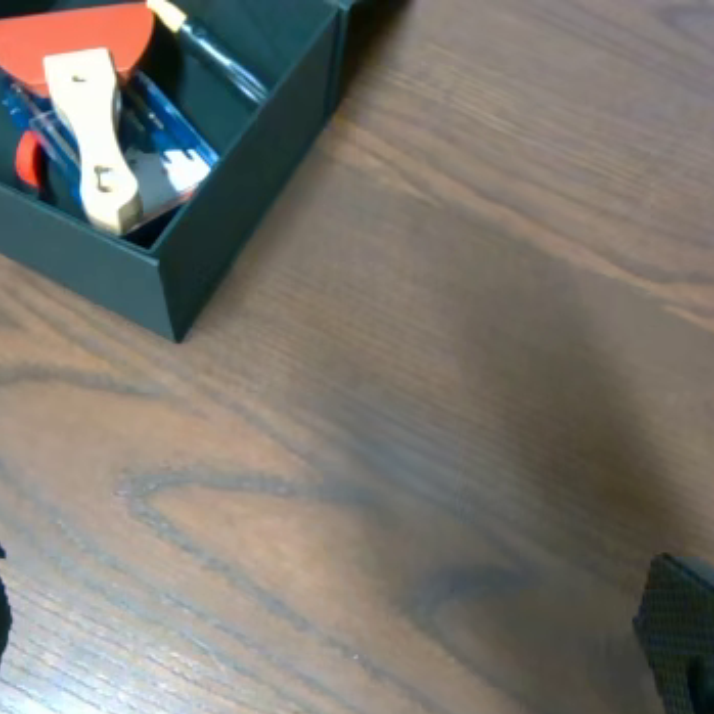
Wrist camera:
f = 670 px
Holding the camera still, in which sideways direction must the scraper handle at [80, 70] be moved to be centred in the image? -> Right
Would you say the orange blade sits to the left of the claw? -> Yes
